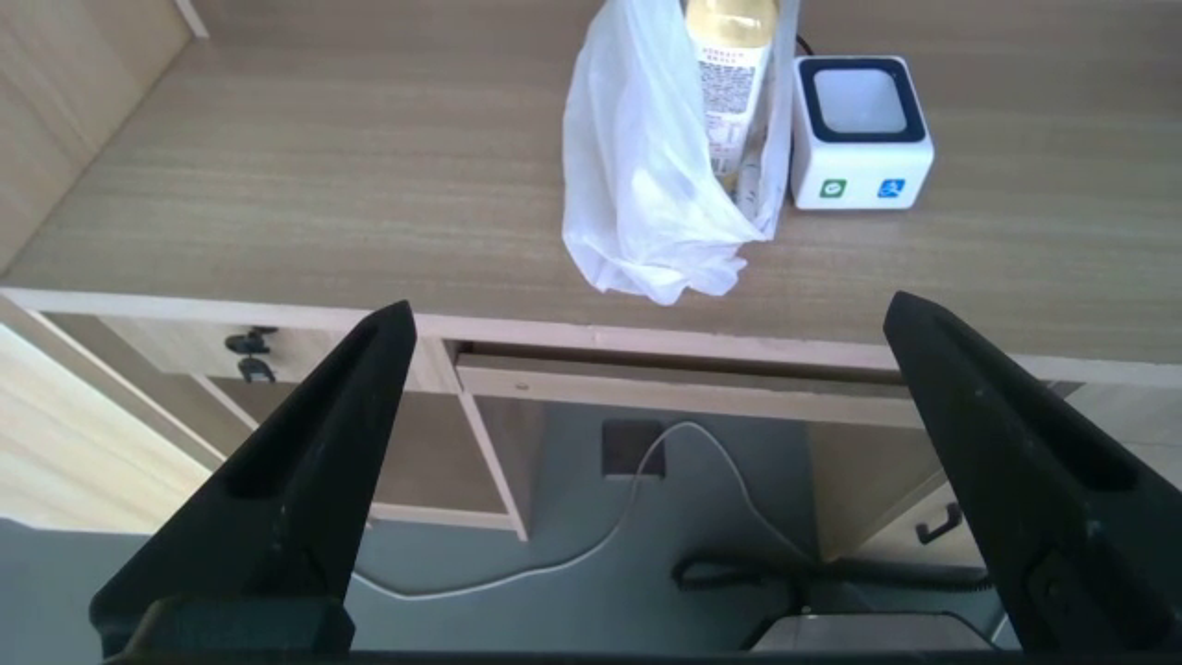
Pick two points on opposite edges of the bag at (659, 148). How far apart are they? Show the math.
Physical size: about 16.0 cm
Edge pixels: (564, 143), (787, 155)
Size in pixels = sqrt((787 - 564)^2 + (155 - 143)^2) = 223 px
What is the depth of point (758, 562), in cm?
98.9
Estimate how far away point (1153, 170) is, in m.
0.508
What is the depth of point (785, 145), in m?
0.435
